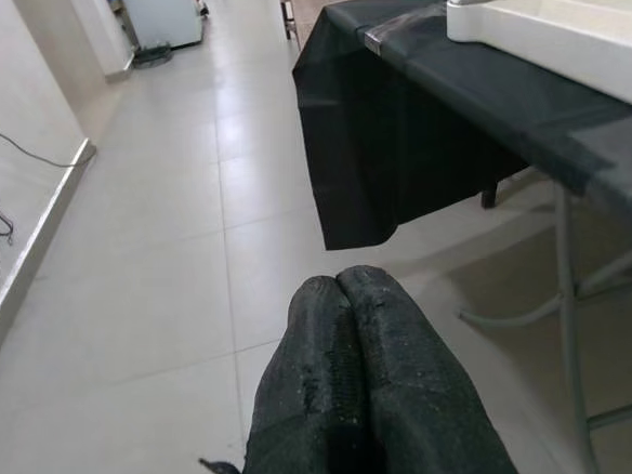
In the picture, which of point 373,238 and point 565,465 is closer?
point 565,465

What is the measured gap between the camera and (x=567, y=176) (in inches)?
11.19

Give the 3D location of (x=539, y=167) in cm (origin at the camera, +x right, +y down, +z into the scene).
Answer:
(15.7, -4.9, 30.9)

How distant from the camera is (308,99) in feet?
2.62

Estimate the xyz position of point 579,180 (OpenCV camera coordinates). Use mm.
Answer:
(164, -35, 274)

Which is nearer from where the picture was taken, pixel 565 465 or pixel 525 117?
pixel 525 117

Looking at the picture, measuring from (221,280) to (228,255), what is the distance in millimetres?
106

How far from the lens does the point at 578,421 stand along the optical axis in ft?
2.45

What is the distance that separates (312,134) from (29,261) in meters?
1.09

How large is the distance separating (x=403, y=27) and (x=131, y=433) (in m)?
0.92

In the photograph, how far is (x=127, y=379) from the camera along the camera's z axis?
104.2 centimetres

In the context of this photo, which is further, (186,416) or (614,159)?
(186,416)

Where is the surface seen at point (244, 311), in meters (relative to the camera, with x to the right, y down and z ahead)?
(-0.187, 0.193, 1.151)

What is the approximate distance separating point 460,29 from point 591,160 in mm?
247

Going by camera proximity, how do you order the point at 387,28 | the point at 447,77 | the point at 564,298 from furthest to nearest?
the point at 564,298 > the point at 387,28 > the point at 447,77

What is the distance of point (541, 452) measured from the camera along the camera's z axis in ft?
2.54

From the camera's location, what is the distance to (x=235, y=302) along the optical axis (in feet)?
3.88

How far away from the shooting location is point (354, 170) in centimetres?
87.2

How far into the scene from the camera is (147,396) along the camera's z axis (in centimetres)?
99.7

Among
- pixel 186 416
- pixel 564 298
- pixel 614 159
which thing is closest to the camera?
pixel 614 159

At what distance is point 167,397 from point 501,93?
924 millimetres

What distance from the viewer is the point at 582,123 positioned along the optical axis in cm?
30.4

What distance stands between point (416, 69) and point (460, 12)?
2.70 inches
